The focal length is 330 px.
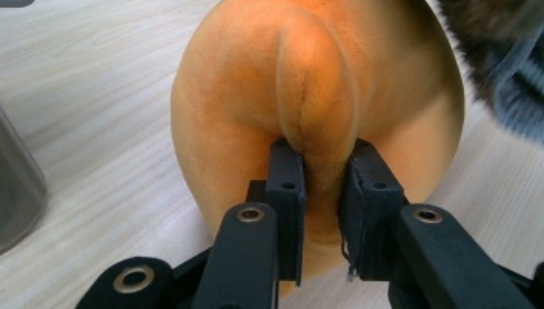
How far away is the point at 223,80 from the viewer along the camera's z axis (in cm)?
9.6

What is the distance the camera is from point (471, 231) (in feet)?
0.614

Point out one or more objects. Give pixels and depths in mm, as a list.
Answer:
- orange plush ball [318,102]: 84 mm

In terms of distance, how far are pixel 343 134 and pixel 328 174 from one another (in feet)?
0.040

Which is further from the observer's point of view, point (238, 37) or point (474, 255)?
point (238, 37)

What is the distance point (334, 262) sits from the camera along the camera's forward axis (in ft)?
0.364

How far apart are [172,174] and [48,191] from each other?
0.062m

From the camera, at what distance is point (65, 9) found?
27.8 cm

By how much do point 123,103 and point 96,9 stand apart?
0.117m

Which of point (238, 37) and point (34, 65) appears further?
point (34, 65)

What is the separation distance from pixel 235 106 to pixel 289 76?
0.83 inches

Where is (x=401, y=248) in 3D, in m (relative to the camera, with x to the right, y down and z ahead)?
(0.027, 0.020, 0.068)

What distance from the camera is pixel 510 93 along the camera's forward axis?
0.098 m

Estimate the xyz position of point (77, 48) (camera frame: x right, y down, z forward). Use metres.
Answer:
(-0.142, -0.078, 0.250)

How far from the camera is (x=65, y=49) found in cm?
24.8

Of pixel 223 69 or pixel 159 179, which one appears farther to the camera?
pixel 159 179

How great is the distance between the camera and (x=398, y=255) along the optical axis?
73mm

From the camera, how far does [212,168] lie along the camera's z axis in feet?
0.371
